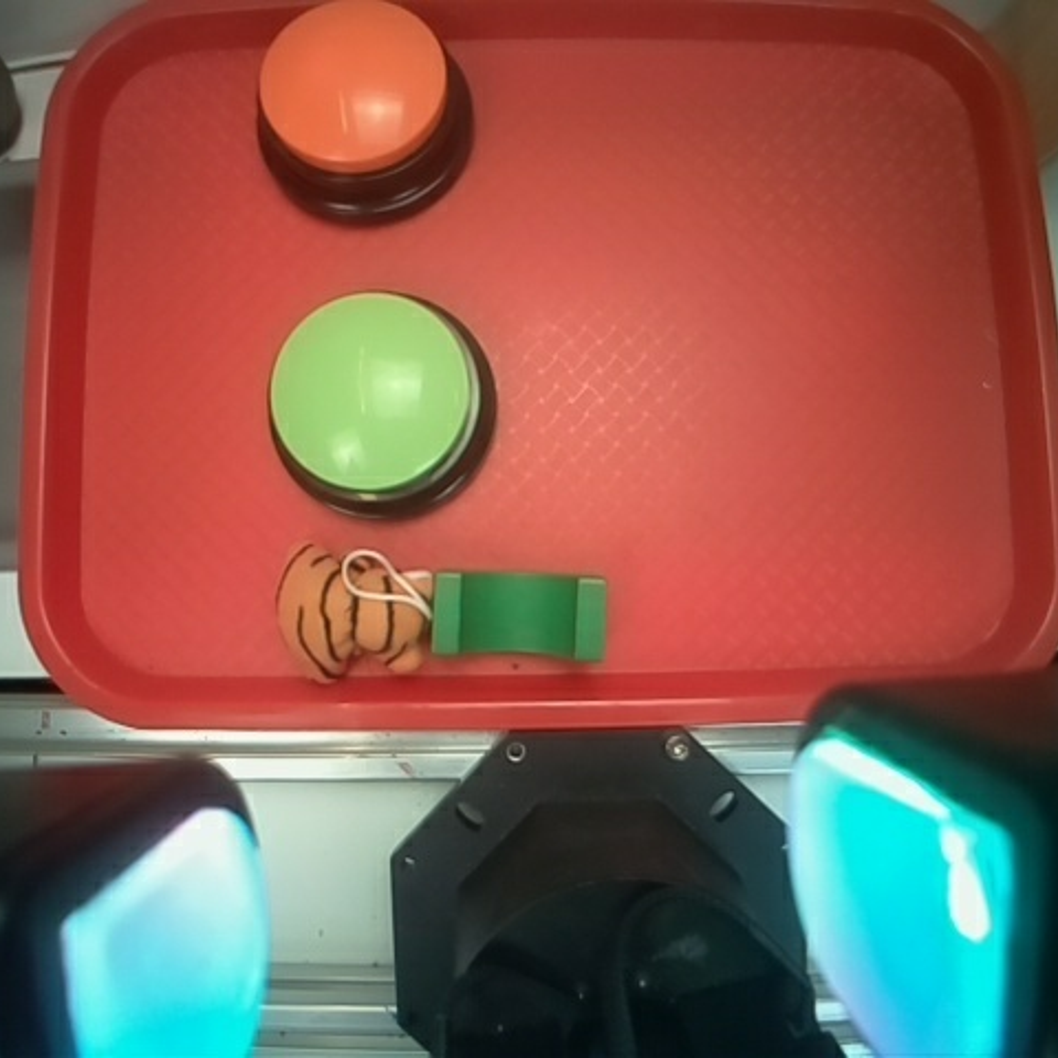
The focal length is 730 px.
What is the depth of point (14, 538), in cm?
28.4
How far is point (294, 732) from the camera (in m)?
0.280
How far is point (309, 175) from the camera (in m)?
0.270
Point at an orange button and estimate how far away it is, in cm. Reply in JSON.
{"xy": [353, 87], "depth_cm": 26.1}
